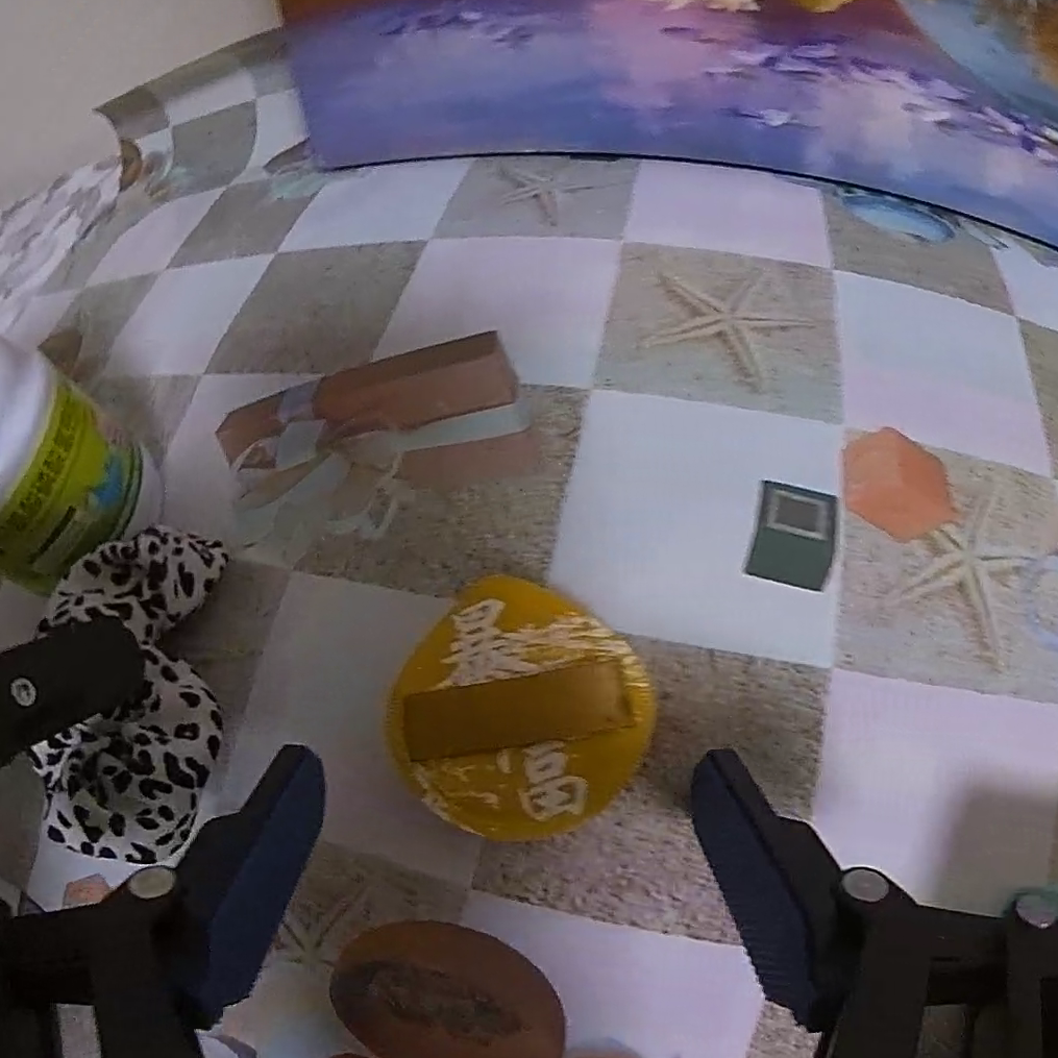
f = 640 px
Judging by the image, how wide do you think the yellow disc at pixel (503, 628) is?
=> 4.9 cm
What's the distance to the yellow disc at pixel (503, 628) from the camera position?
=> 12.6 cm
